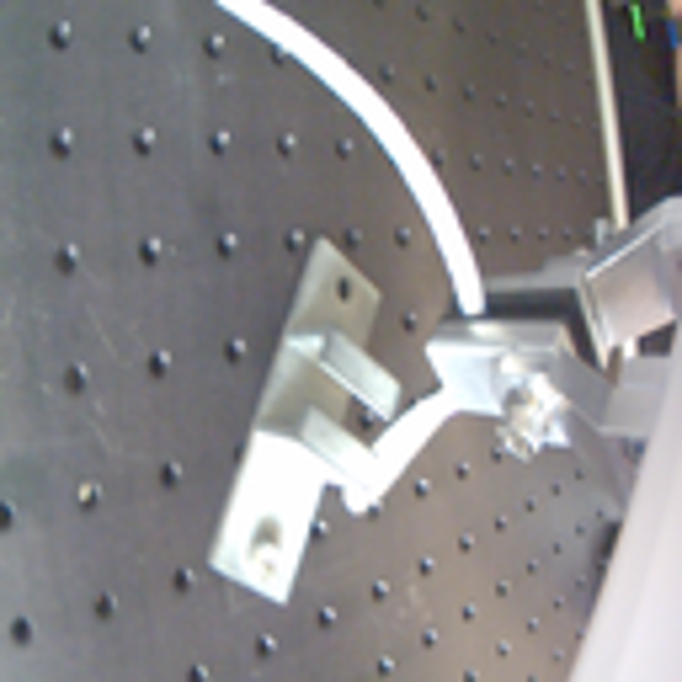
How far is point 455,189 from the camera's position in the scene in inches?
9.14

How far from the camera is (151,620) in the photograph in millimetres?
153

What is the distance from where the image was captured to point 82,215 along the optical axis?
0.471 feet

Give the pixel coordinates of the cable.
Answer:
[402,141]

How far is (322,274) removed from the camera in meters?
0.187

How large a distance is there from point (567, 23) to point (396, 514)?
240 mm

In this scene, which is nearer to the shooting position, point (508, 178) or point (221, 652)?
point (221, 652)

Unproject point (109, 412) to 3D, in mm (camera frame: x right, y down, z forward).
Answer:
(-63, 14, 147)

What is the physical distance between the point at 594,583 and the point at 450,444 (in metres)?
0.152

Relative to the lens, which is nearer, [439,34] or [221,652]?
[221,652]

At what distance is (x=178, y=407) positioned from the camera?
0.160m

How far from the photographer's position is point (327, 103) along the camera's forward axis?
19.4 centimetres

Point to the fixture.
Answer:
(306, 407)

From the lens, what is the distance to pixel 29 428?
13.4cm

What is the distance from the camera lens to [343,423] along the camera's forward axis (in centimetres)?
19.5

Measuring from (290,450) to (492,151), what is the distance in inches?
5.91

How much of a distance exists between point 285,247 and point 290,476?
0.055m

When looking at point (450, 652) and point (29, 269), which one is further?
point (450, 652)

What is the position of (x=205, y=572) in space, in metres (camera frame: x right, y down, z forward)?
(-0.040, 0.052, 0.163)
